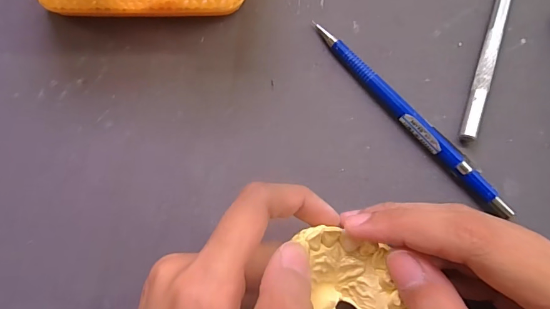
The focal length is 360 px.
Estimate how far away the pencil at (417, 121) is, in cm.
19.3
